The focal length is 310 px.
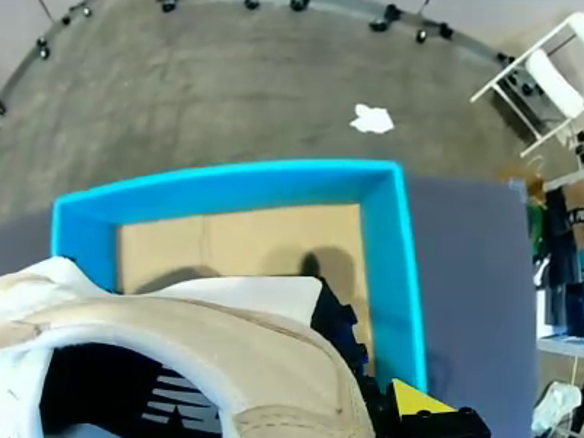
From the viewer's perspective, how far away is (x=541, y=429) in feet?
3.096

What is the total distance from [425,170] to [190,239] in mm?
1182

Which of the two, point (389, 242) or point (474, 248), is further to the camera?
point (474, 248)

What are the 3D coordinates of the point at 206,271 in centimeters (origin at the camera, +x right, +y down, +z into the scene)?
(-11.5, 6.4, 38.9)

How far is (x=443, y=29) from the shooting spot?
145.5 cm

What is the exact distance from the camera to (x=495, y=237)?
0.425m

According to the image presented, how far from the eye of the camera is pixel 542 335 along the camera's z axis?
0.978 m

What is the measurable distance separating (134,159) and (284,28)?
994mm

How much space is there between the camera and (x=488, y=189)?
443mm

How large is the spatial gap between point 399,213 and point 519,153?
163.0 centimetres

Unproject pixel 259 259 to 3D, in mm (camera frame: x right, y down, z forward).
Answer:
(-42, 52, 396)

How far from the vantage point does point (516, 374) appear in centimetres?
36.9

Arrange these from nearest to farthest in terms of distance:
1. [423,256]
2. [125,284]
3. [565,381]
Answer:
1. [125,284]
2. [423,256]
3. [565,381]

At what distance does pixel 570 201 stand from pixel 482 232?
0.919 m

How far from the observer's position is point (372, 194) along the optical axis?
356 mm

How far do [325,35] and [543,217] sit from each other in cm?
142.2

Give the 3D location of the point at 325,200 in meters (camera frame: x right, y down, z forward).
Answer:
(0.042, -0.024, 0.391)

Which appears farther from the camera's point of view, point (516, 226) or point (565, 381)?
point (565, 381)

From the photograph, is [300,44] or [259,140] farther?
[300,44]

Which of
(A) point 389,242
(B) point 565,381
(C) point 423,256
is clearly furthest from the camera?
(B) point 565,381

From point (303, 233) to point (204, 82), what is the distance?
1250mm

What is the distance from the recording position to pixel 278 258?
397 mm

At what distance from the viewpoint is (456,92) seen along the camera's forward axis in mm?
1419
